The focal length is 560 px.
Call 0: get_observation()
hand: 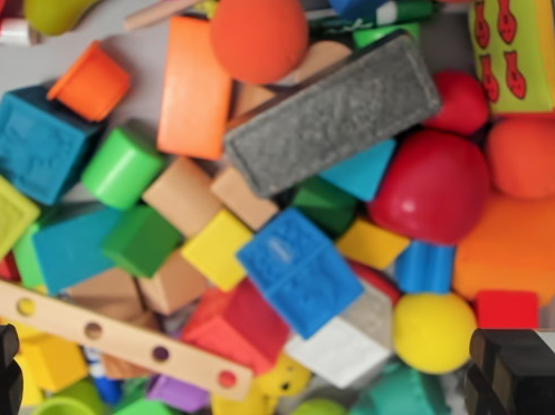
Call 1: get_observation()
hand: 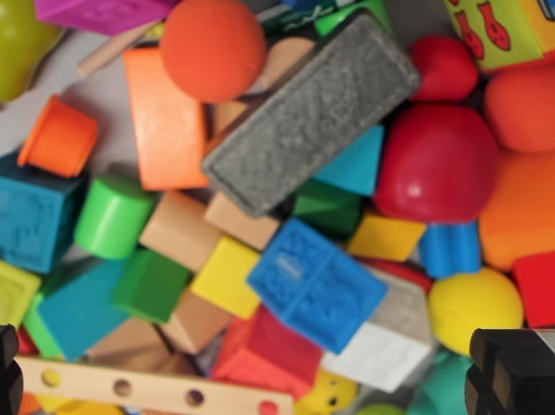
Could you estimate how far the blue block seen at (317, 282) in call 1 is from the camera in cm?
32.5cm
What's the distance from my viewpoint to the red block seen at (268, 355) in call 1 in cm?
36.2cm
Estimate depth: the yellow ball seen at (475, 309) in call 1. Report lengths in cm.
37.6cm
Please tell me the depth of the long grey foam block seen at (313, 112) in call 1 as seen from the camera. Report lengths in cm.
31.1cm
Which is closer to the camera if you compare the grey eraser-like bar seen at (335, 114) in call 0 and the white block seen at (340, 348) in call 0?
the grey eraser-like bar
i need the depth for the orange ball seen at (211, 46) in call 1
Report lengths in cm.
29.5cm
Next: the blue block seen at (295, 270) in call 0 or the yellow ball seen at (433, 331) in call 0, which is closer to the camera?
the blue block
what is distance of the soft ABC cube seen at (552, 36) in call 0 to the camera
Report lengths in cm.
30.9cm
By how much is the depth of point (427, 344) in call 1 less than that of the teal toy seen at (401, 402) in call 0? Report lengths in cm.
6.4cm
